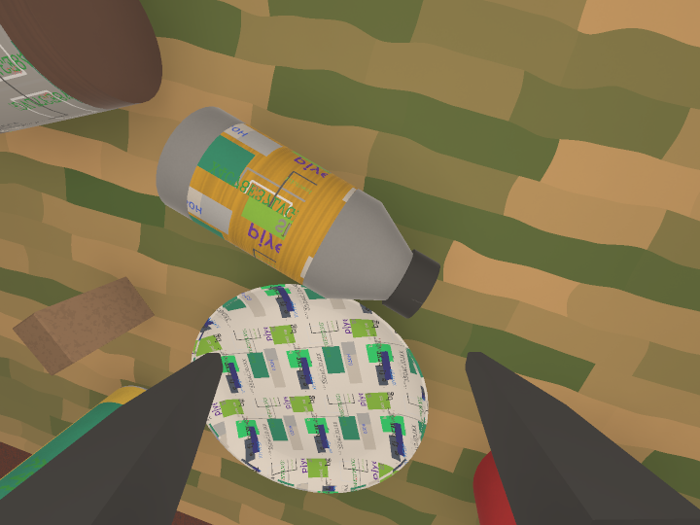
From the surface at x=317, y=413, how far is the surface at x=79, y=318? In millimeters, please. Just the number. 148
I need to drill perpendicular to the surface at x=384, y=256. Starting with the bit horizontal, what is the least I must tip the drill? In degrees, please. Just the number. 49
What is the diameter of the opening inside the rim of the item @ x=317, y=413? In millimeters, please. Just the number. 149
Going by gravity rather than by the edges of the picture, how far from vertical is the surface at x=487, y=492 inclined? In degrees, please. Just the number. 0
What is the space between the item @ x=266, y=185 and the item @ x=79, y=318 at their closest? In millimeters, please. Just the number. 83
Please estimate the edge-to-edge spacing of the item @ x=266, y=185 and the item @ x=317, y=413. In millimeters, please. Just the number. 8
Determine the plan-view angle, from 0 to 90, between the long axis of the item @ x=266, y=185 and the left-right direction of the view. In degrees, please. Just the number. 29
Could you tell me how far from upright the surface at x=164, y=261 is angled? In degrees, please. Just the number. 90
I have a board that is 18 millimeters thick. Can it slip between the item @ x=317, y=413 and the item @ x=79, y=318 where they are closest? Yes
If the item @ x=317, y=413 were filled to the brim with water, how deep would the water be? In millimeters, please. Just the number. 9
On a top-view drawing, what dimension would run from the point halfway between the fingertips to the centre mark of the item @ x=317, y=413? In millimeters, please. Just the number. 84
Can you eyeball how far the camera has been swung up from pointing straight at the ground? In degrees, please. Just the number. 19
